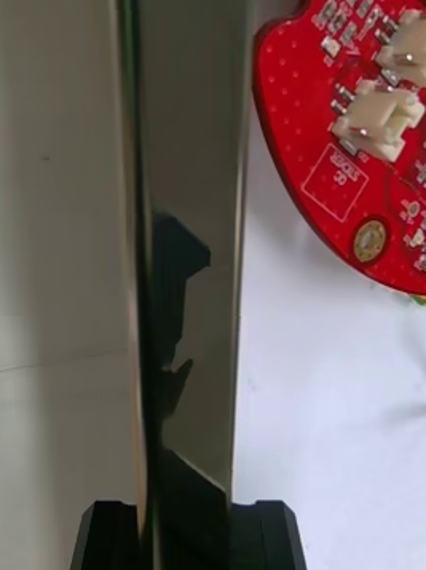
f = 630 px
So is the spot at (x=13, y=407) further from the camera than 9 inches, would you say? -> No
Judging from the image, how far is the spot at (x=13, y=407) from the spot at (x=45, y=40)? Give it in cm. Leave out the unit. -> 7.4
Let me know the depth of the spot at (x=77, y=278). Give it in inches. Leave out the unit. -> 4.8
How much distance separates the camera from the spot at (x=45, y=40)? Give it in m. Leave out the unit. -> 0.098
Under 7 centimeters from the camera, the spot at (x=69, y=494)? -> No
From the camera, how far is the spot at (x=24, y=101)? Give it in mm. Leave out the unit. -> 101
